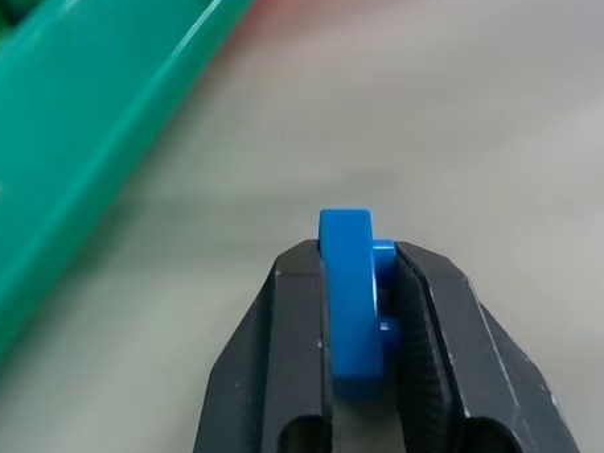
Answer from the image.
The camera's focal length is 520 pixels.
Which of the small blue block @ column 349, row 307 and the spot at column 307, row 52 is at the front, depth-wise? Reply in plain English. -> the small blue block @ column 349, row 307
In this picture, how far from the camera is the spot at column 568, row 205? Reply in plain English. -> About 10 centimeters.
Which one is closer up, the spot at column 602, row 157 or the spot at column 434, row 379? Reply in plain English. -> That would be the spot at column 434, row 379.
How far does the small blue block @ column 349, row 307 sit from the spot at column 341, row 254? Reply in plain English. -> It comes to 1 centimeter.
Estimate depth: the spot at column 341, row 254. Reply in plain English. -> I'd estimate 9 centimeters.
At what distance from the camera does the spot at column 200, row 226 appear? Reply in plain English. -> It's about 11 centimeters away.
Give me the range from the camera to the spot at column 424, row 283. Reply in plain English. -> The spot at column 424, row 283 sits about 8 centimeters away.
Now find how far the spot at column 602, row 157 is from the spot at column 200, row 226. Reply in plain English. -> About 9 centimeters, straight-line.
